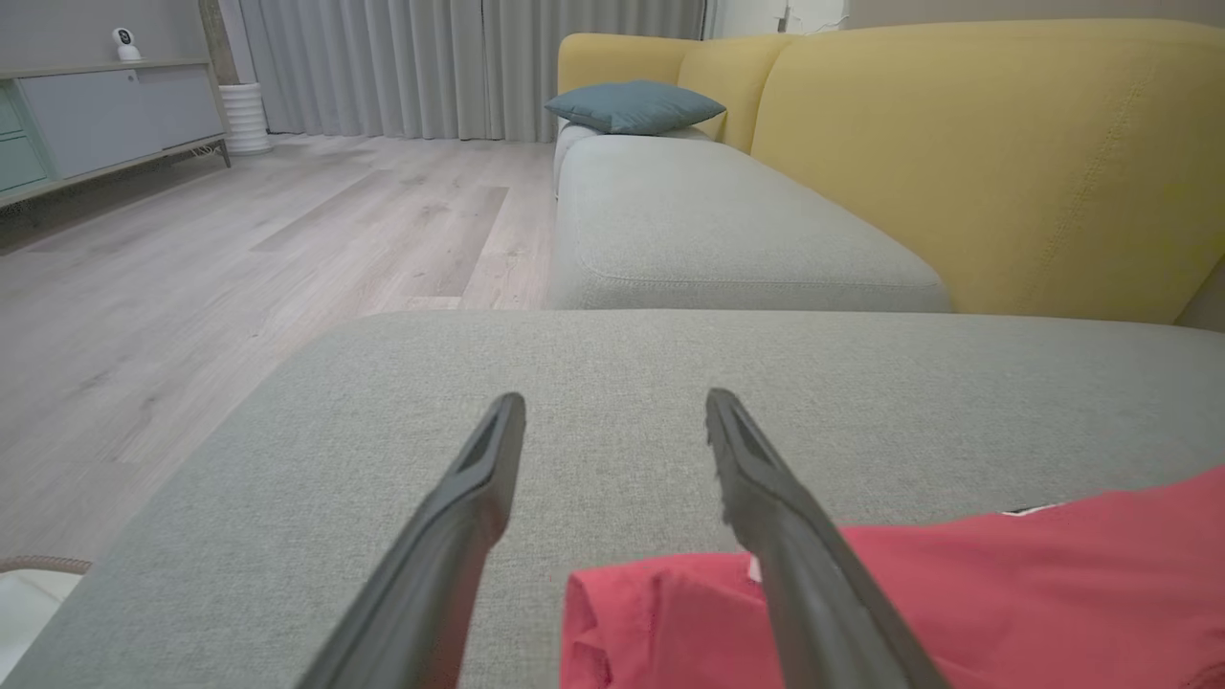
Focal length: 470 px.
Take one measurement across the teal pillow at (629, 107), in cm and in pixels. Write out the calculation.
Actual size ~ 64.6 cm
Edge pixels: (545, 107), (724, 107)
Size in pixels = 724 - 545 = 179 px
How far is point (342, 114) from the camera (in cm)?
321.2
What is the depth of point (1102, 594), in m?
0.190
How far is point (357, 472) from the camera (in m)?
0.256
